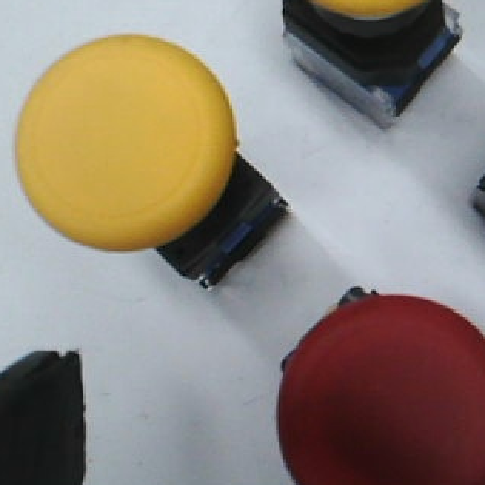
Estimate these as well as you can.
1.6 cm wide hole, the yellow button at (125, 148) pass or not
No.

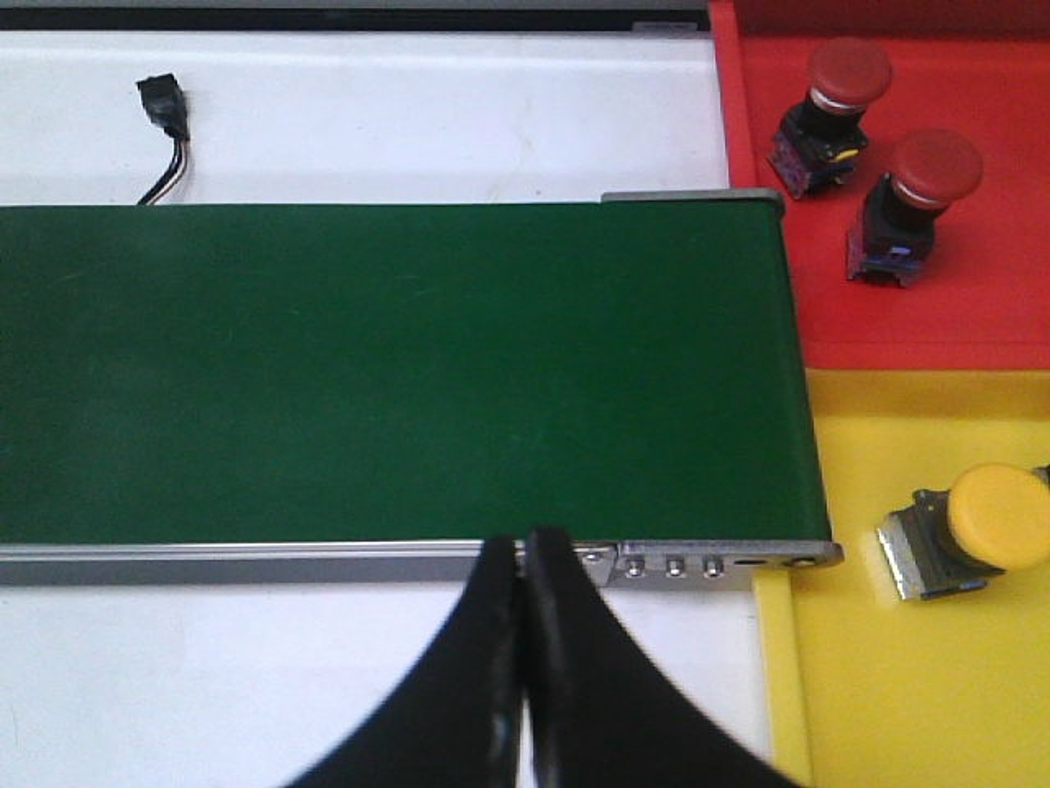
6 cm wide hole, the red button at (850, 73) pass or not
Yes.

